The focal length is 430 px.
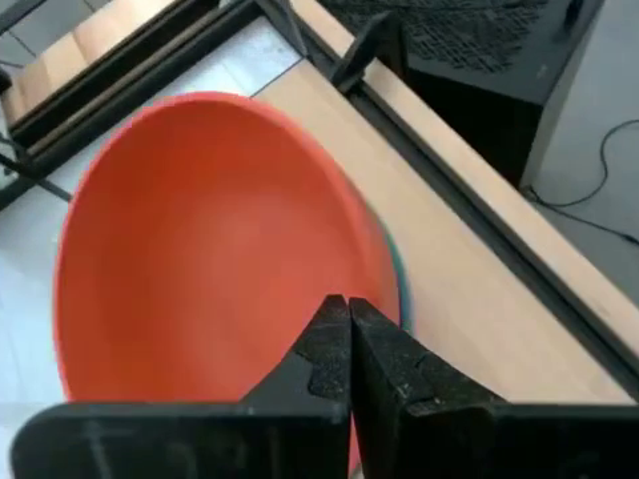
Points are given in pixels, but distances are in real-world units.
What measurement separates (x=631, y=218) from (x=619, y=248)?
0.09 meters

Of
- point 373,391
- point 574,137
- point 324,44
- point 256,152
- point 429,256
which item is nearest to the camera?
point 373,391

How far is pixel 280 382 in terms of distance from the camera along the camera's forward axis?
2.51 inches

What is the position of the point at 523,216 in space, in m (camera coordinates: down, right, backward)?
(-0.015, 0.134, -0.286)

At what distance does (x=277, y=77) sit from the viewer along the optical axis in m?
0.40

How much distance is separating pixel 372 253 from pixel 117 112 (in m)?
0.40

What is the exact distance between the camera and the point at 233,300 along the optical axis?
205 mm

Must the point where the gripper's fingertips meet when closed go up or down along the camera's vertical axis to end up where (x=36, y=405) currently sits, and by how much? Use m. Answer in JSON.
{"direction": "down", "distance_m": 0.119}

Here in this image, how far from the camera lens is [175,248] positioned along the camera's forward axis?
208mm

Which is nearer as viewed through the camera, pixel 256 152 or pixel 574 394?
pixel 256 152

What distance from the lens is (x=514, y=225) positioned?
281 mm

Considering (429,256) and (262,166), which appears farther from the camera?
(429,256)

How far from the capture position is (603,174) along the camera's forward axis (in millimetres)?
1157

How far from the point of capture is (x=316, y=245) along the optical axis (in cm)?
18.1

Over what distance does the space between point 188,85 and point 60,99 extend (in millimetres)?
146

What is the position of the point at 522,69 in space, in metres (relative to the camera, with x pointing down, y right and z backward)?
(-0.252, 0.301, -0.647)

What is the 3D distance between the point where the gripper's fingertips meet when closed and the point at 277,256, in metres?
0.09

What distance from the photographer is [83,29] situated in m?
0.51

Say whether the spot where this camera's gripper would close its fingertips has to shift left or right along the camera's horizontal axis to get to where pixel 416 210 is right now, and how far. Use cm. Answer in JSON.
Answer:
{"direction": "right", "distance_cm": 5.2}

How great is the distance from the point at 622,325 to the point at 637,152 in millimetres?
1165

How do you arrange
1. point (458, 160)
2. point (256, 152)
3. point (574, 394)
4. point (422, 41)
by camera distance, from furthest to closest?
point (422, 41)
point (458, 160)
point (574, 394)
point (256, 152)

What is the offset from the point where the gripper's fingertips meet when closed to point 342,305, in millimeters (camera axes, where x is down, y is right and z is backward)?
(-4, -2, 11)

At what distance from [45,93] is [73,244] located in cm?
39.0

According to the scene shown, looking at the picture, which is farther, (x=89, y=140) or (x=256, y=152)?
(x=89, y=140)

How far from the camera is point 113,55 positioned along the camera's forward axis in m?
0.45

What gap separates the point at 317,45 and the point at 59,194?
29.6cm

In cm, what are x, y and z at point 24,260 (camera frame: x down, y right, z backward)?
(2.1, -29.2, -41.3)
